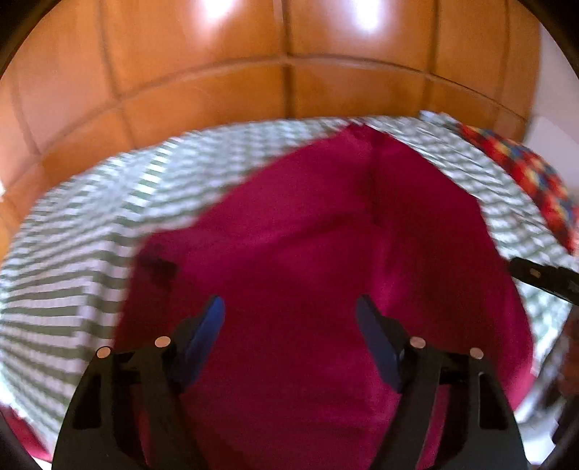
Looking through the camera, the spot at (187, 216) is about 23.4 centimeters away.
From the lens, the spot at (411, 150) is about 27.5 centimeters away.
The spot at (423, 261) appears at a camera distance of 16.9 centimeters.
Of the spot at (396, 370) and the spot at (346, 127), nearest the camera position is the spot at (396, 370).
The image puts the spot at (347, 384) at a depth of 11.1 centimeters.
As the crow flies, the spot at (177, 260) to the spot at (411, 150) is 33.5 centimeters.
The range from the camera to the spot at (177, 260) is 17.6 centimeters.
